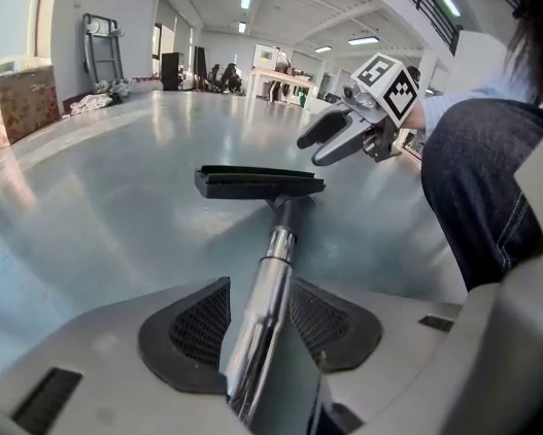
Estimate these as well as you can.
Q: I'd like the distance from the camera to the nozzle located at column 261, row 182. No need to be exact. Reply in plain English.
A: I'd estimate 22 cm.
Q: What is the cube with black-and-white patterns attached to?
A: The patterned cube is on top of the other gripper, near the person's hand.
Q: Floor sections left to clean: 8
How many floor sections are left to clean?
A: There are 8 floor sections left to clean.
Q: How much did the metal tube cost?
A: Can't tell from the photo.
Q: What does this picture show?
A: A gripper holds a shiny metal tube with a wide black head above a glossy floor in a large room, while a person in dark jeans sits or crouches at the right with another gripper.
